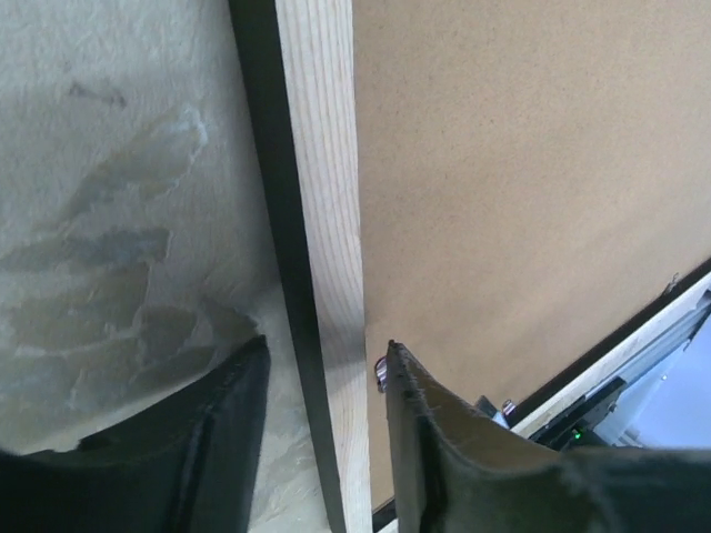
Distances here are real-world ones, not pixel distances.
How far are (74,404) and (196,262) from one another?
4.8cm

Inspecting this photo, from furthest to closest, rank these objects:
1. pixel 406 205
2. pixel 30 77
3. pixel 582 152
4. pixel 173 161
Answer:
pixel 582 152, pixel 406 205, pixel 173 161, pixel 30 77

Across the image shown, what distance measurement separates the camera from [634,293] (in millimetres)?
355

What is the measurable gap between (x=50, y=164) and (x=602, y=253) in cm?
27.1

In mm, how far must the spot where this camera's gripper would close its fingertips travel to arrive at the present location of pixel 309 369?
15

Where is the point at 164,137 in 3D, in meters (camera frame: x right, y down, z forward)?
(-0.039, -0.027, 0.098)

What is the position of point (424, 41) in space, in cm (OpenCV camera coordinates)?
(1.7, -5.6, 11.8)

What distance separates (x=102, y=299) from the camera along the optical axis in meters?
0.109

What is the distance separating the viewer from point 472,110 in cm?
14.3

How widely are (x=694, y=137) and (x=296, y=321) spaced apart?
0.251 metres

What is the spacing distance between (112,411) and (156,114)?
82 millimetres

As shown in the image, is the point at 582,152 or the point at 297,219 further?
the point at 582,152

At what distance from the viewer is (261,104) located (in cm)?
10.2

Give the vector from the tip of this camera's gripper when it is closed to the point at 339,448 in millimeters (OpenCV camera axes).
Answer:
(3, 44, 33)

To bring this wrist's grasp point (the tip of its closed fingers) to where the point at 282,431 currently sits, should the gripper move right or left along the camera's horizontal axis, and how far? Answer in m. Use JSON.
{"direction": "left", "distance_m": 0.019}

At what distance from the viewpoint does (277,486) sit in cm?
20.2

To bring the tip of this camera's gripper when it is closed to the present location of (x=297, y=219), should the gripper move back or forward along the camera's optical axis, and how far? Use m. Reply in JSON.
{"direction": "back", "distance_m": 0.032}

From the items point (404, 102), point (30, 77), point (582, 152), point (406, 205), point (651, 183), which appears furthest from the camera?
point (651, 183)

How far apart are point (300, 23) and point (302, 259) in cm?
5.6

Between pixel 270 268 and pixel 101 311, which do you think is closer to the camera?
pixel 101 311

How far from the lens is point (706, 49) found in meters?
0.213

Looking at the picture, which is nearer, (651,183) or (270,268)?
(270,268)

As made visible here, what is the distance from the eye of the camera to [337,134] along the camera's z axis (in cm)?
10.7

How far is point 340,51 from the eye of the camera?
0.098 meters

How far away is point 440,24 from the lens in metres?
0.119

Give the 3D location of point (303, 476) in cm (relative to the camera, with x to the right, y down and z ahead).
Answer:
(-2.3, 9.5, 21.3)

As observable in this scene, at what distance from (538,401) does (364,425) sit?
195 millimetres
